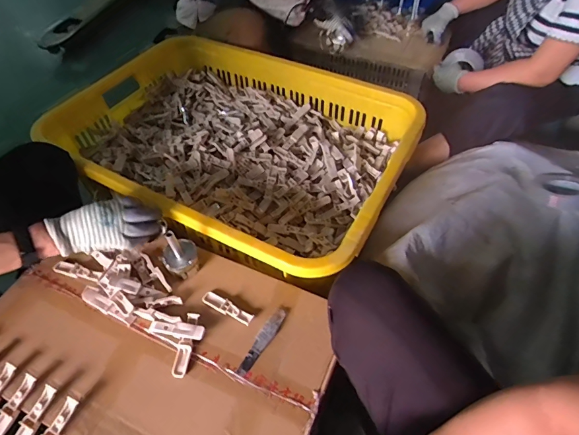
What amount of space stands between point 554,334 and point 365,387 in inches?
20.68

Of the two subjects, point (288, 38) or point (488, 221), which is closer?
point (488, 221)

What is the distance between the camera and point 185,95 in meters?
1.174

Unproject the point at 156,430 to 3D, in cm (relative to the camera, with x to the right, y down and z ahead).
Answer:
(-19.3, 30.9, 56.4)

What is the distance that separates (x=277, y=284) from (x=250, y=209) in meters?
0.256

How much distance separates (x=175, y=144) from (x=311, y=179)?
360mm

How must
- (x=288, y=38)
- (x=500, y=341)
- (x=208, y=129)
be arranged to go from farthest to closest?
(x=288, y=38), (x=208, y=129), (x=500, y=341)

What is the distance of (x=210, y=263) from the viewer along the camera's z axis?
2.423ft

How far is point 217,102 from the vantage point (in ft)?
3.869

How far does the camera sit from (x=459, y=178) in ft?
3.225

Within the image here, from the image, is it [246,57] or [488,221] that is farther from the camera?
[246,57]

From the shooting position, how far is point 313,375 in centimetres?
60.6

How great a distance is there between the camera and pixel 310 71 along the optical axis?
106.4cm

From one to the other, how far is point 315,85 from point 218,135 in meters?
0.304

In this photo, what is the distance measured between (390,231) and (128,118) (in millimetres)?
800

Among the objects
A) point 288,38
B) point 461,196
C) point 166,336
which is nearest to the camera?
point 166,336

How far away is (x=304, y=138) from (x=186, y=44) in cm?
52.6

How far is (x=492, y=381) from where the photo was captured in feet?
1.572

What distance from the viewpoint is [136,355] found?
0.633m

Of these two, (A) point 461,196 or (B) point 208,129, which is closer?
(A) point 461,196

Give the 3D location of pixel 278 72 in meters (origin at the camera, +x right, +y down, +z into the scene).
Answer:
(-0.033, -0.423, 1.133)

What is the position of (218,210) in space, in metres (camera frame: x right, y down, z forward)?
(-0.161, -0.016, 0.878)

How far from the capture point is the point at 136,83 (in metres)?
1.140
